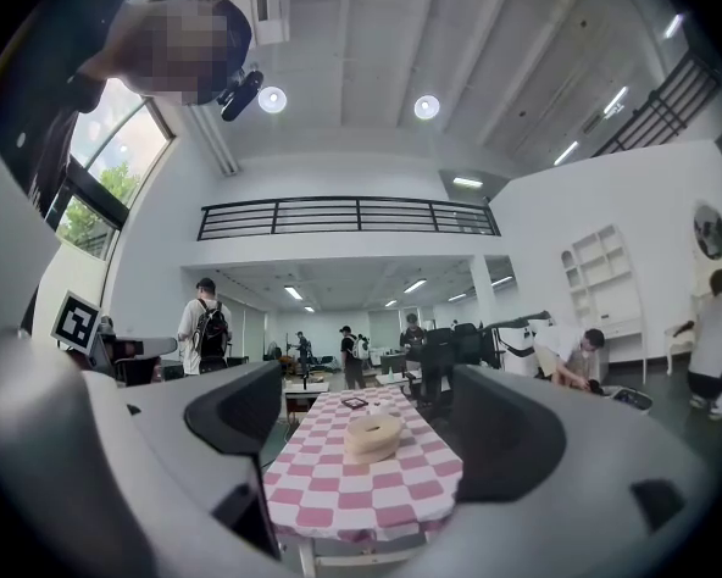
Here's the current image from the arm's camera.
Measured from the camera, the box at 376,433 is 54 centimeters away.
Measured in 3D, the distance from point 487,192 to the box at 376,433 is 768 centimeters.
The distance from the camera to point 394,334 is 745 centimeters.
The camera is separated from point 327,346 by 709 centimeters.
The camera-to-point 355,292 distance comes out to 564 centimeters.
